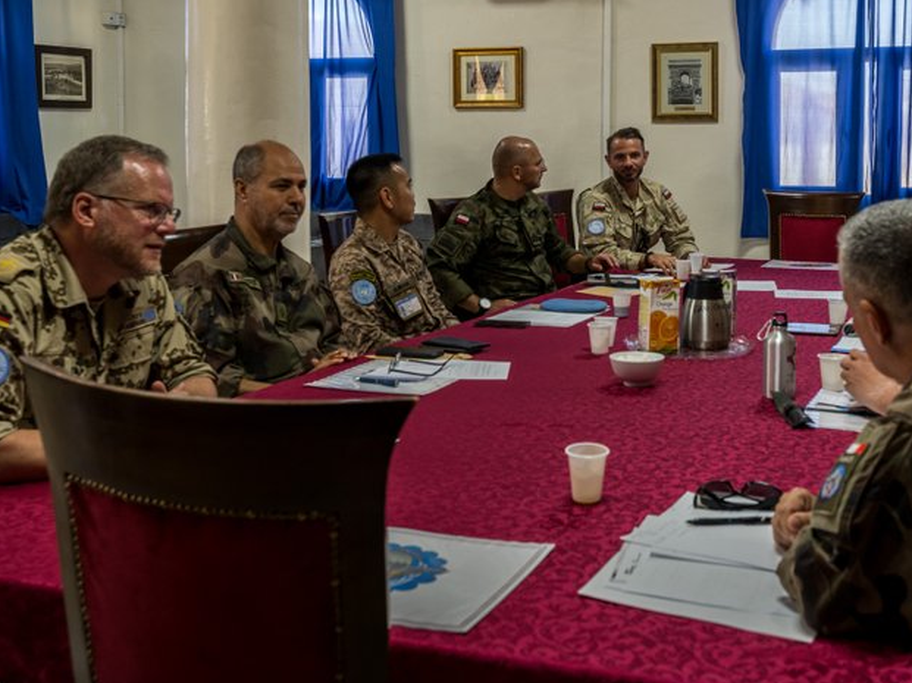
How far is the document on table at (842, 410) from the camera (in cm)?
209.2
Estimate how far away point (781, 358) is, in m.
2.22
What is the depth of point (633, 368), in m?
2.30
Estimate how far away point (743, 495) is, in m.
1.56
